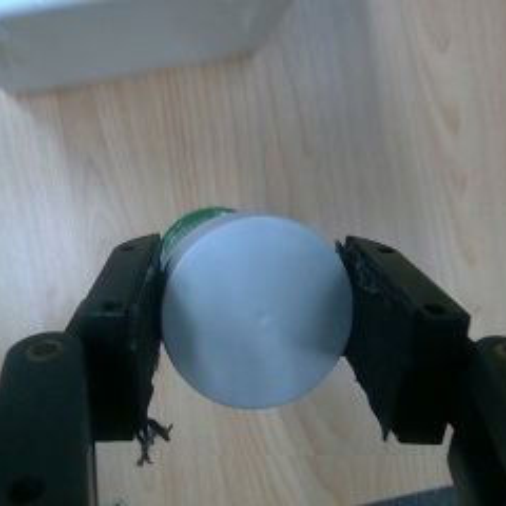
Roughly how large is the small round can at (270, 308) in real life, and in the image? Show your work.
Physical span ≈ 3.8 cm
Edge pixels: (161, 308), (353, 308)
Apparent span = 353 − 161 = 192 px
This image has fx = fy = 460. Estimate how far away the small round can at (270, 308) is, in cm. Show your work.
Distance from the camera = focal length × physical span ÷ apparent span = 460 × 3.8 ÷ 192 = 9.1 cm
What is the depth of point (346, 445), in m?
0.300
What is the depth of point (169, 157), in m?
0.270
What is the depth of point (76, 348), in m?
0.069
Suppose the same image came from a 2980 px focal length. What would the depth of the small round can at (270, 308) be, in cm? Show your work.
Distance from the camera = focal length × physical span ÷ apparent span = 2980 × 3.8 ÷ 192 = 59.0 cm
